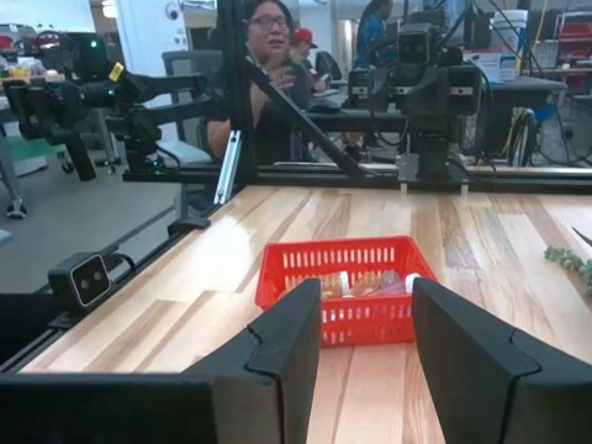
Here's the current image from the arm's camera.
The z-distance from the camera to the surface at x=567, y=210 is 60.5 cm.
In this image, the depth of the table at pixel x=267, y=222 is roughly 63.6 cm.
From the lens, the surface at x=487, y=239 is about 52.9 cm away.
As far as I can tell, the surface at x=206, y=326 is 39.9 cm from the camera.
The surface at x=347, y=281 and the table at pixel x=267, y=222 are 25.6 cm apart.
The distance from the surface at x=487, y=239 to the surface at x=376, y=74 is 27.8 cm.
A string stretched from the surface at x=567, y=210 to the surface at x=539, y=95 would measure 72.1 cm.
